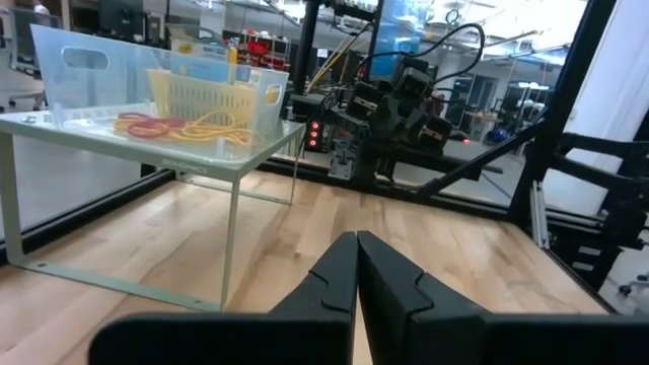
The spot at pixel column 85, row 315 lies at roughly 294 mm from the camera.
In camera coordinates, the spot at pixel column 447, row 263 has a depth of 516 mm.
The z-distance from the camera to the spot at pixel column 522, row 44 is 4088 mm.
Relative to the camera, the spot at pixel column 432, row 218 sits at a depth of 692 mm.
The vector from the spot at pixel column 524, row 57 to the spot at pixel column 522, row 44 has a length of 165 mm.
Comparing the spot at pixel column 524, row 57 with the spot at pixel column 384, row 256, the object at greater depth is the spot at pixel column 524, row 57.
